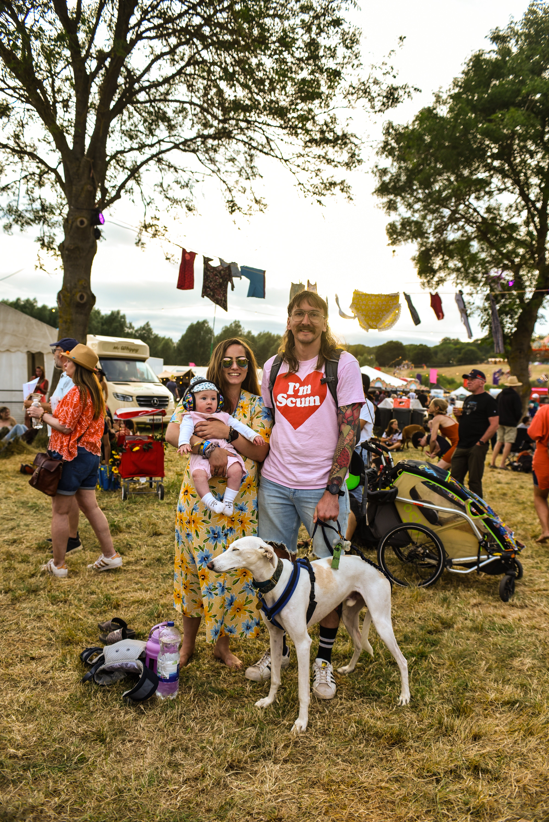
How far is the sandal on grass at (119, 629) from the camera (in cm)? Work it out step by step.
Opposite edges: (99, 635), (135, 635)
Real size ~ 25.4 cm
Apparent size = 135 - 99 = 36 px
Focal length ~ 490 px
Depth = focal length * real size / apparent size = 490 * 25.4 / 36 = 345.7 cm
